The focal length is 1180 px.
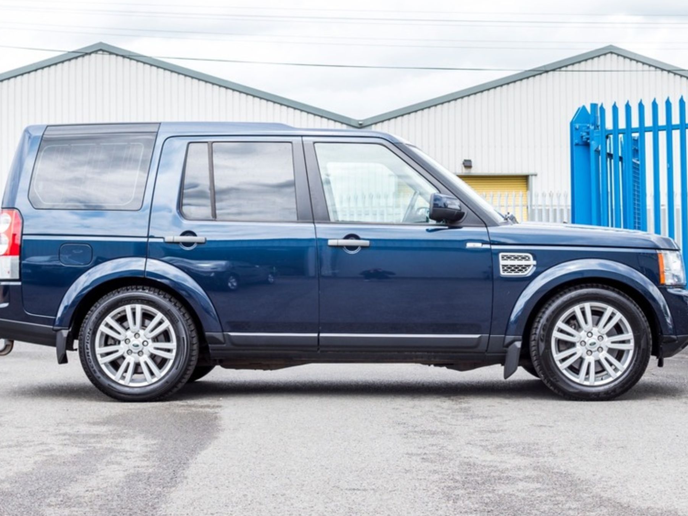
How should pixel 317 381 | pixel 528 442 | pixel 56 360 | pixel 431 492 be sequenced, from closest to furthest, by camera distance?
pixel 431 492, pixel 528 442, pixel 317 381, pixel 56 360

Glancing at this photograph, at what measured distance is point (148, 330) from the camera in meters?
7.95

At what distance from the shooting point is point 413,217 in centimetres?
804

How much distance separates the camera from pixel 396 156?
8133mm

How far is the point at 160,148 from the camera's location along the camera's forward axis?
817 centimetres

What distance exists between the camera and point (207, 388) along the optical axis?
8.88 meters

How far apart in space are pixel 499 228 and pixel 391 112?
24.4 meters

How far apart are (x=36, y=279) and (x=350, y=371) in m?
3.28

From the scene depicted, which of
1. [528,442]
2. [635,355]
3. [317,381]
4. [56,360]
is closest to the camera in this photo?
[528,442]

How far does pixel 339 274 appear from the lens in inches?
312

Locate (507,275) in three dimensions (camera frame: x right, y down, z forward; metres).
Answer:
(1.10, 0.12, 7.92)

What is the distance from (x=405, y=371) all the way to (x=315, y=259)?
2621mm

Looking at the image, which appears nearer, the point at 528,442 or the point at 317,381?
the point at 528,442

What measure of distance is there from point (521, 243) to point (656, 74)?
88.0ft

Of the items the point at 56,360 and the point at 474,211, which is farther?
the point at 56,360

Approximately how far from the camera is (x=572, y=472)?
5.53m

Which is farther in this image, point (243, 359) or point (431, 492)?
point (243, 359)

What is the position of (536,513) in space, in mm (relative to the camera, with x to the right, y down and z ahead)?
(772, 1021, 4709)

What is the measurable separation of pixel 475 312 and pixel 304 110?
2479 cm

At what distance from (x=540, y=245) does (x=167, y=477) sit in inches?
137

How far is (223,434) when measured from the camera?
6671mm

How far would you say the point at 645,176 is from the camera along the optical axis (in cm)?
1174

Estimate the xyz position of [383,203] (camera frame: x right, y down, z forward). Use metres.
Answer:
(0.27, -0.37, 7.97)
